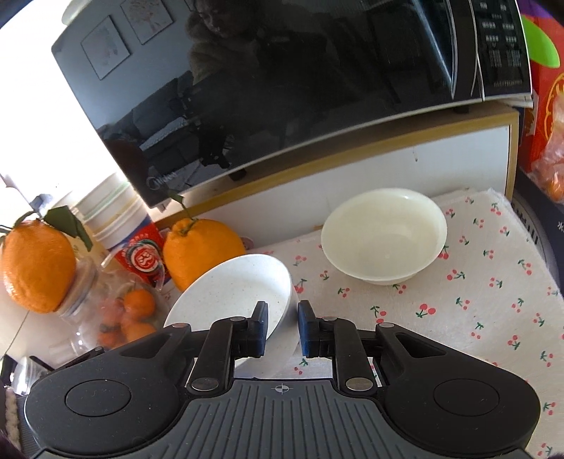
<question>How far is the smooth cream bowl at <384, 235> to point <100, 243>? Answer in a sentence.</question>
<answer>It's about 329 mm.</answer>
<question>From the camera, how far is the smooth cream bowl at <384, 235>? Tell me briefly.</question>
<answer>261 mm, roughly.</answer>
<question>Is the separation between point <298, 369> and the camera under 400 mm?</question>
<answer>yes</answer>
